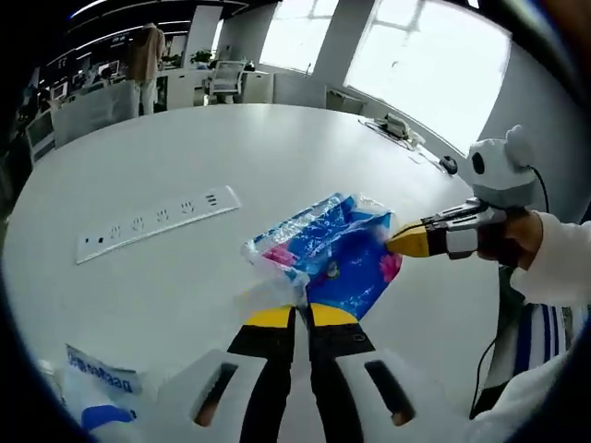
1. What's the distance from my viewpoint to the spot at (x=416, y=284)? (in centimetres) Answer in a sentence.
The spot at (x=416, y=284) is at a depth of 27.1 cm.
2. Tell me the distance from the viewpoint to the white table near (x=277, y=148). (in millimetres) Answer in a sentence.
The camera is separated from the white table near (x=277, y=148) by 466 mm.
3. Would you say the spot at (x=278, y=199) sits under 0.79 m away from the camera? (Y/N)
Y
